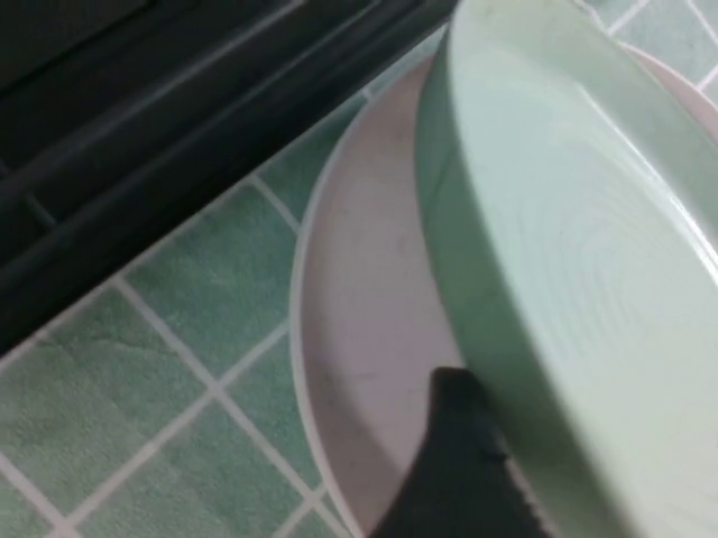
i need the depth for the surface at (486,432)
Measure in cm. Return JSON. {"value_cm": 9.1}
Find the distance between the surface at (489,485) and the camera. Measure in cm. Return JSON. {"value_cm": 7.6}
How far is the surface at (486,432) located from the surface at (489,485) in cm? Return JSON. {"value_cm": 1.5}
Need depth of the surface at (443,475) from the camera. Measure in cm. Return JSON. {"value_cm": 7.8}
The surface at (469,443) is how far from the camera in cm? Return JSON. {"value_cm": 8.6}
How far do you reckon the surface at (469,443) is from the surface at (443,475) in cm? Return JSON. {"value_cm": 0.9}
